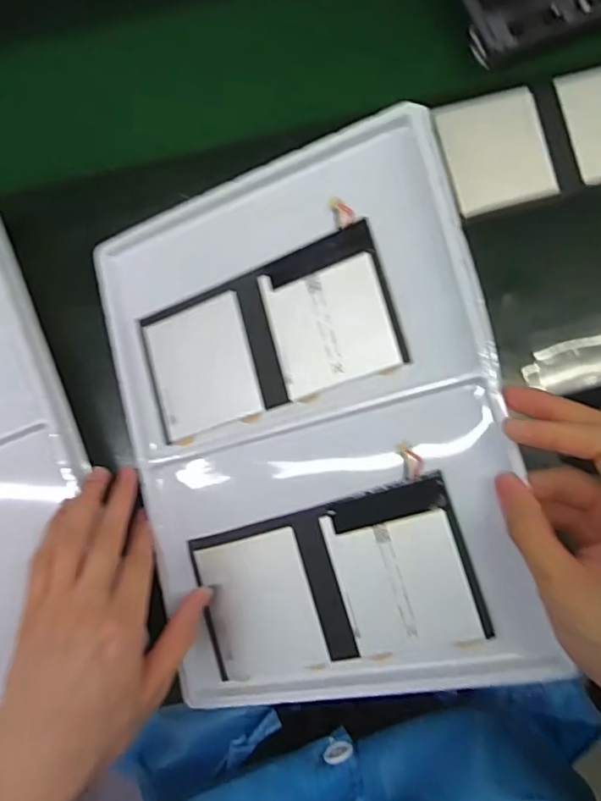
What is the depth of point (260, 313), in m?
0.364
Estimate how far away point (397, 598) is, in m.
0.339
